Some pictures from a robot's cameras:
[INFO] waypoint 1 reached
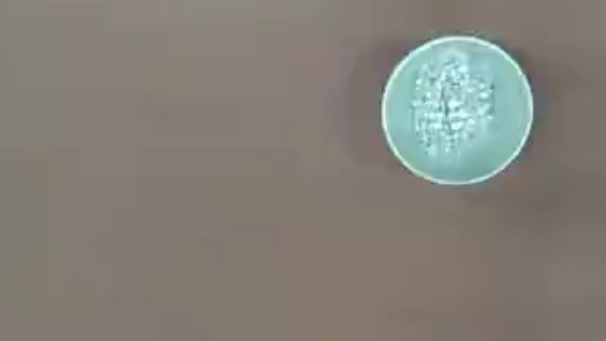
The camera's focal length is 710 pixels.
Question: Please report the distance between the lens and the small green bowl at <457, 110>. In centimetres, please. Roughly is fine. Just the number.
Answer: 61

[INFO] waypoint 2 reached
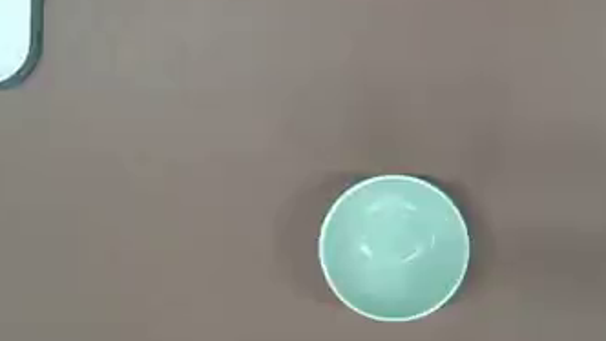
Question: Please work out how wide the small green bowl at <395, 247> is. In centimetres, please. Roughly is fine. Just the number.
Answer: 13

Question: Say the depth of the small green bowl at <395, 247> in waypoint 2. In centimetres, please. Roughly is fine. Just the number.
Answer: 62

